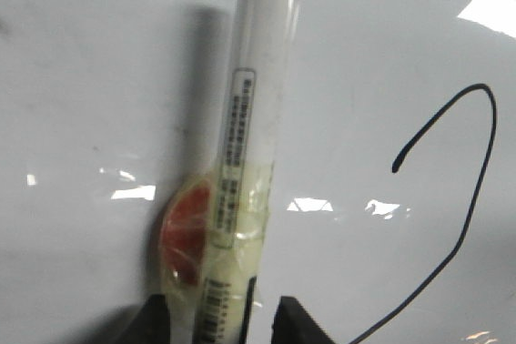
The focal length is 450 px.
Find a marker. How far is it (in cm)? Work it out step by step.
Position in the image: (264, 22)
Edge pixels: (209, 212), (266, 220)
Apparent span = sqrt((266 - 209)**2 + (220 - 212)**2) = 58 px
Actual span ~ 1.4 cm
Depth = focal length * actual span / apparent span = 450 * 1.4 / 58 = 10.9 cm
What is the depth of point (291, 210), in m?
0.14
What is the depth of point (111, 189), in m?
0.11
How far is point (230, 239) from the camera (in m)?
0.10
